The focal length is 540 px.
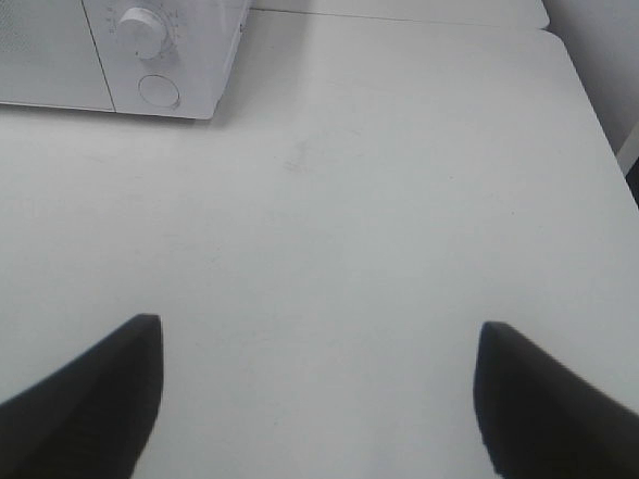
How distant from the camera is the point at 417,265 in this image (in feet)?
1.407

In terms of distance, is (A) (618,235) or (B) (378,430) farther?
(A) (618,235)

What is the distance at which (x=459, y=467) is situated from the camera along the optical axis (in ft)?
1.094

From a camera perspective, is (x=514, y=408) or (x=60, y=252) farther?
(x=60, y=252)

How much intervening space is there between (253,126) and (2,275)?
24.9 cm

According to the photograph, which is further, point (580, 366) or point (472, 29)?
point (472, 29)

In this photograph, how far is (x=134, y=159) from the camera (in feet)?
1.635

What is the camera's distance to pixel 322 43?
0.627m

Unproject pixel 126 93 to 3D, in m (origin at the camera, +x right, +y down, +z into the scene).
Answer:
(-0.176, -0.133, 0.497)

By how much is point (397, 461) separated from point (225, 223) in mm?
225

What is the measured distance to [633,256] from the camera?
44.2cm

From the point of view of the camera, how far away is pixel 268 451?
0.337 meters

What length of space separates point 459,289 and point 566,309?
0.079m

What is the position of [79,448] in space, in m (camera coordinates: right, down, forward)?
(-0.037, 0.032, 0.087)

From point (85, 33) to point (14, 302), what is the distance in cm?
22.5

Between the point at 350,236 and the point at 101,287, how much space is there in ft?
0.637

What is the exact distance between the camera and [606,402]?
88 millimetres

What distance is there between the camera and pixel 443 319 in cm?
39.8

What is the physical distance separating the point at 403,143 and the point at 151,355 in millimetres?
437

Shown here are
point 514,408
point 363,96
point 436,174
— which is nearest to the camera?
point 514,408

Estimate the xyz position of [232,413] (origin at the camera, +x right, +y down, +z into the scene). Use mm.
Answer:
(-55, 110, 352)

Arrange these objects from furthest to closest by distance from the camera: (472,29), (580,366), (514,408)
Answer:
(472,29) → (514,408) → (580,366)

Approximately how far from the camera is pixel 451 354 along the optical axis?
381 mm
